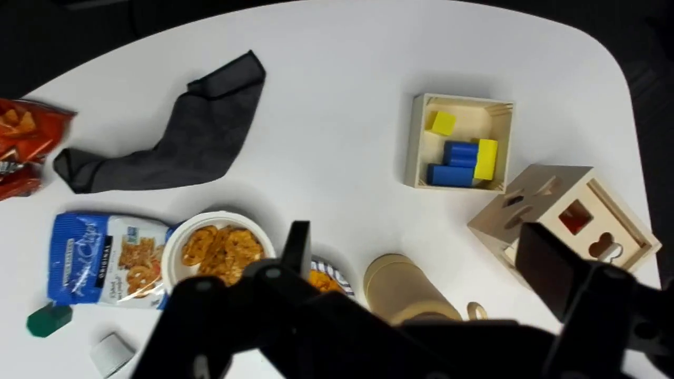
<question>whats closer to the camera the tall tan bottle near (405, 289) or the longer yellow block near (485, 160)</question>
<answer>The tall tan bottle.</answer>
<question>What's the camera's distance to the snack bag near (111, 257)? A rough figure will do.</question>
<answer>57 cm.</answer>
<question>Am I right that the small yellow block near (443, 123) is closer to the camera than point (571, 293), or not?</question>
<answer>No.</answer>
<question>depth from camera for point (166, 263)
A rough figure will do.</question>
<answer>55 cm.</answer>
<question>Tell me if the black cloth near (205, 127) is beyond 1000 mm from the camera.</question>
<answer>No.</answer>
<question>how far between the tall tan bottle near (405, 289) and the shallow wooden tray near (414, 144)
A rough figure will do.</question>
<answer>21 cm.</answer>
